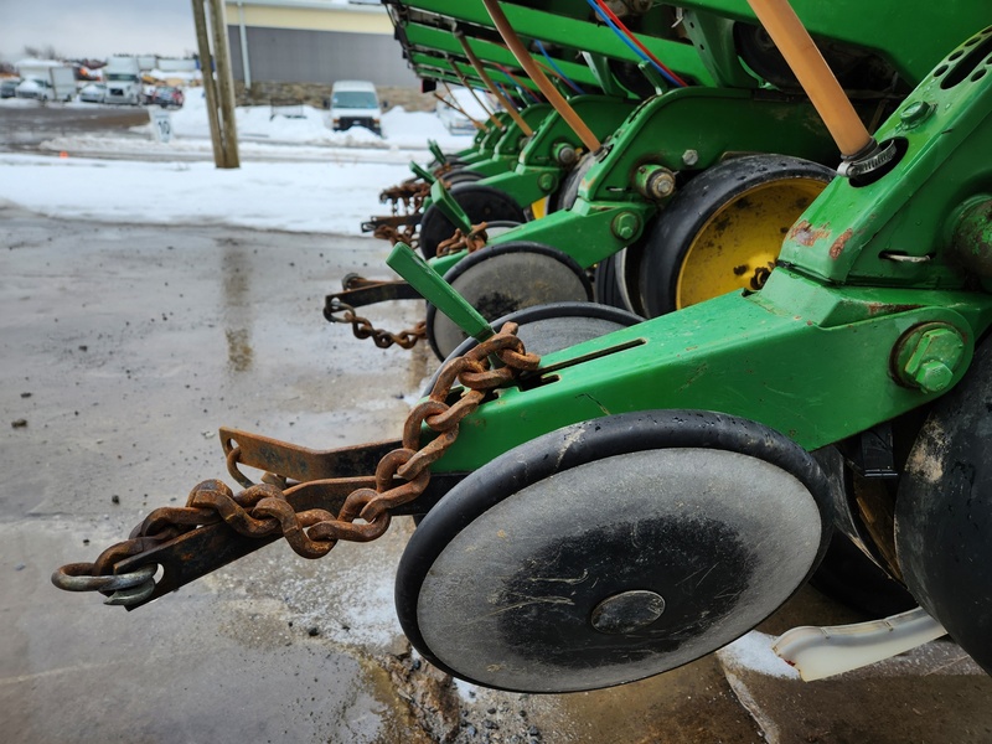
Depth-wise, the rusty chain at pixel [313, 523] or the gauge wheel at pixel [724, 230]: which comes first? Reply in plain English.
The closer one is the rusty chain.
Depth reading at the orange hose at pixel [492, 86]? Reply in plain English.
Somewhere near 222.6 centimeters.
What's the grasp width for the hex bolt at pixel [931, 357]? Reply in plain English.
Roughly 5.3 centimeters.
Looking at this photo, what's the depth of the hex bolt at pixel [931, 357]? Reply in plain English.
82.7 centimeters or so.
